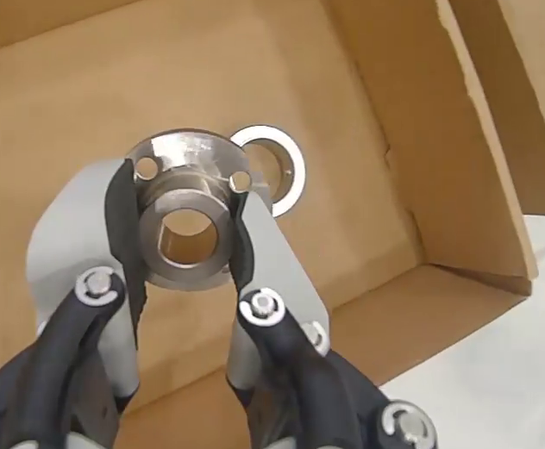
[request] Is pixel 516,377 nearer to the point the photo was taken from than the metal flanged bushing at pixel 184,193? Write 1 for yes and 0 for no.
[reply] 0
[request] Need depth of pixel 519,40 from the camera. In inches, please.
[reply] It's about 8.3in away.
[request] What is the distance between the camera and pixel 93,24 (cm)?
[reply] It's about 19.3cm away.
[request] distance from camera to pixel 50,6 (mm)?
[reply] Roughly 171mm from the viewpoint.
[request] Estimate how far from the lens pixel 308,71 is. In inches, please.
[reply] About 9.4in from the camera.
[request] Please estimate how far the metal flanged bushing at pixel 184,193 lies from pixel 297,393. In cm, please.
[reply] Just about 6.2cm.
